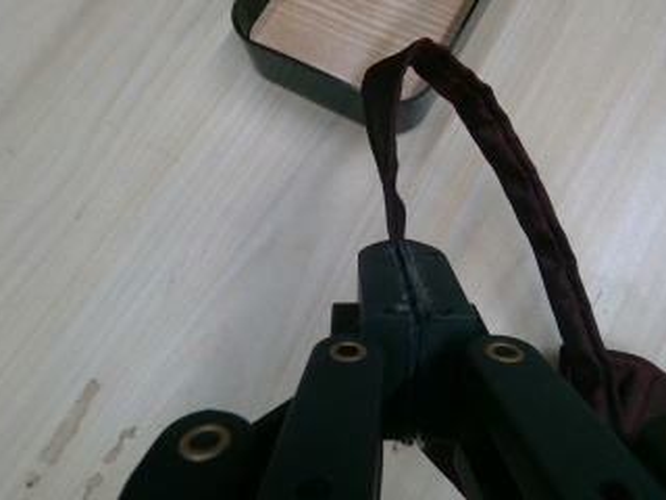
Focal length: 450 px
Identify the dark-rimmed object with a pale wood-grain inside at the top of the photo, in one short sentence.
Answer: It is a shallow tray or box with a dark rim.
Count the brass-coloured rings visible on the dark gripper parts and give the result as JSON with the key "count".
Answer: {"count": 3}
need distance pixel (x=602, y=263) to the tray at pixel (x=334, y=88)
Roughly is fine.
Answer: 143 mm.
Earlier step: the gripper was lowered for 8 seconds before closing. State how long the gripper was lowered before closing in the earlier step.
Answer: 8 seconds
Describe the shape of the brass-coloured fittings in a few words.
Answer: Round rings with open centres.
